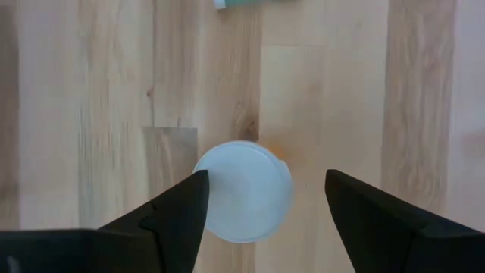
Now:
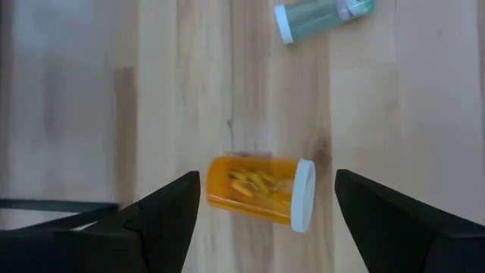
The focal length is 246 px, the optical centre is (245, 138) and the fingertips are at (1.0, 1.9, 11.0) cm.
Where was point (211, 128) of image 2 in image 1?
[126, 99]
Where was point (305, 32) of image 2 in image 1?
[239, 2]
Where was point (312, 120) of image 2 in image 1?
[242, 94]
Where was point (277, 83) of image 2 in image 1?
[206, 51]
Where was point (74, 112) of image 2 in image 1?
out of view
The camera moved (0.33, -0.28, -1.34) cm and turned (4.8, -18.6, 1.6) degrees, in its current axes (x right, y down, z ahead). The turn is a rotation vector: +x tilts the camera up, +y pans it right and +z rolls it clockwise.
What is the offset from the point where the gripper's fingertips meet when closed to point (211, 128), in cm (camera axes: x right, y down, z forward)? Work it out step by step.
In image 1: (126, 99)
Lens distortion: small
Without the rotation = (126, 99) rotated by (-4.8, 18.6, -1.6) degrees = (214, 125)
Parallax in x = 214 - 211 = 3 px, too small to triangulate
Estimated depth ≈ 21.0 cm
Right of the camera = (x - centre x) · depth / focal length = (211 - 245) · 21.0 / 246 = -2.9 cm
Down from the camera = (y - centre y) · depth / focal length = (128 - 138) · 21.0 / 246 = -0.9 cm
From the fingertips = (right, down, depth) - fingertips = (-2.9, -0.9, 21.0) - (1.0, 1.9, 11.0) = (-3.9, -2.8, 10.0) cm
If I closed now, would that point be between the fingertips? no
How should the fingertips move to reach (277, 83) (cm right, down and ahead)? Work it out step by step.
In image 1: (206, 51)
Lens distortion: small
Without the rotation = (206, 51) rotated by (-4.8, 18.6, -1.6) degrees = (284, 74)
Parallax in y = 74 - 83 = -9 px, too small to triangulate
Estimated depth ≈ 19.2 cm
Right of the camera = (x - centre x) · depth / focal length = (277 - 245) · 19.2 / 246 = 2.5 cm
Down from the camera = (y - centre y) · depth / focal length = (83 - 138) · 19.2 / 246 = -4.3 cm
From the fingertips = (right, down, depth) - fingertips = (2.5, -4.3, 19.2) - (1.0, 1.9, 11.0) = (1.5, -6.2, 8.2) cm
If I closed now, would that point be between the fingertips? no
